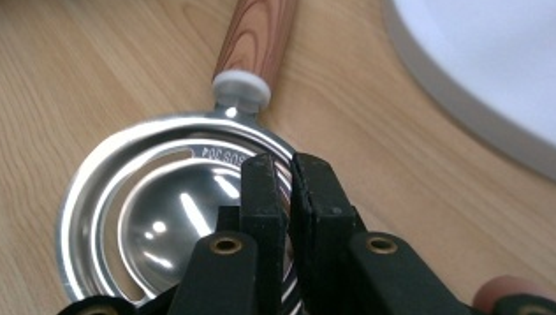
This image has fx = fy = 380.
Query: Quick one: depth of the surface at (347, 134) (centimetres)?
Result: 13.3 centimetres
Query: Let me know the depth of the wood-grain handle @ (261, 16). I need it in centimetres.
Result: 14.9 centimetres
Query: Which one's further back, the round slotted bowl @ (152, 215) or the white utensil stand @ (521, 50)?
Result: The white utensil stand
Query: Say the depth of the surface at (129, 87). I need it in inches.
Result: 5.9 inches
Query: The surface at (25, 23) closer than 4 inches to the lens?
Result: No
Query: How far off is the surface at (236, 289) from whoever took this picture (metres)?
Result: 0.059 metres
